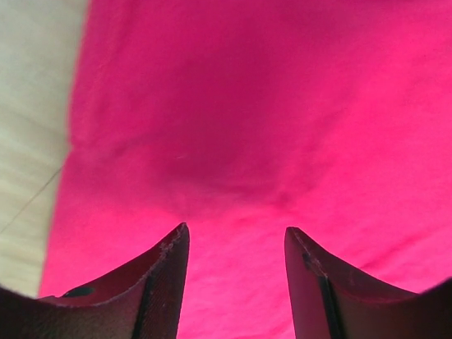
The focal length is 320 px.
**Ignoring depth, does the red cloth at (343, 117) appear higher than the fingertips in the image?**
Yes

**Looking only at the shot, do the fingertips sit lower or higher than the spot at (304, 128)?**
Lower

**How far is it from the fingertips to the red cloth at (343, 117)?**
Approximately 0.068m

